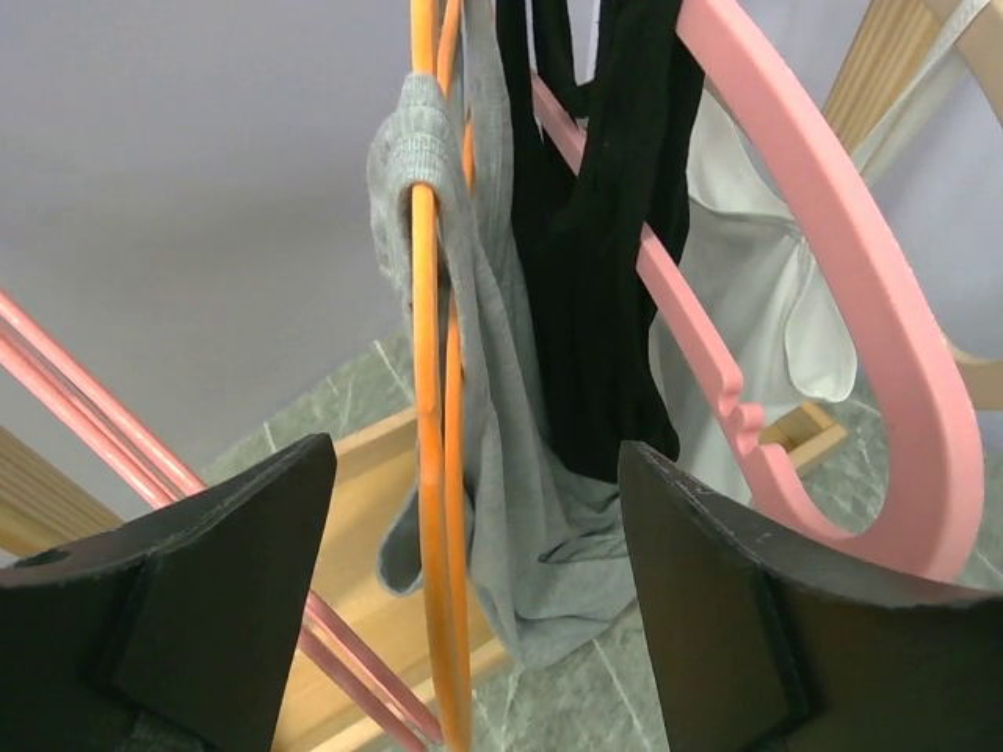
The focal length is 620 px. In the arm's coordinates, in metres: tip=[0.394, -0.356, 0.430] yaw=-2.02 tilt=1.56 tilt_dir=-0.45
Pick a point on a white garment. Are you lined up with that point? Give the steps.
White garment: pixel (749, 267)
Going straight down, the gripper lands at: (496, 737)
Error right in the image: about 0.137 m
Error up in the image: about 0.176 m
Image right, in the arm's axes = (cos(yaw), sin(yaw)) = (cos(-2.02), sin(-2.02)) = (-0.434, -0.901)
Image up, in the arm's axes = (-sin(yaw), cos(yaw)) = (0.901, -0.434)
Move = error right * image right + error up * image up = 0.137 * (-0.434, -0.901) + 0.176 * (0.901, -0.434) = (0.099, -0.200) m
New position = tip + move = (0.394, -0.356) + (0.099, -0.200) = (0.493, -0.556) m
Distance to move = sqrt(0.099^2 + (-0.200)^2) = 0.223 m
Lined up (within 0.02 m)? 0.223 >= 0.02, so no
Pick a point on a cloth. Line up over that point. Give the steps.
Cloth: pixel (552, 578)
Going straight down, the gripper lands at: (496, 737)
Error right in the image: about 0.040 m
Error up in the image: about 0.089 m
Image right, in the arm's axes = (cos(yaw), sin(yaw)) = (cos(-2.02), sin(-2.02)) = (-0.434, -0.901)
Image up, in the arm's axes = (-sin(yaw), cos(yaw)) = (0.901, -0.434)
Move = error right * image right + error up * image up = 0.040 * (-0.434, -0.901) + 0.089 * (0.901, -0.434) = (0.063, -0.075) m
New position = tip + move = (0.394, -0.356) + (0.063, -0.075) = (0.457, -0.431) m
Distance to move = sqrt(0.063^2 + (-0.075)^2) = 0.098 m
Lined up already (within 0.02 m)? 0.098 >= 0.02, so no
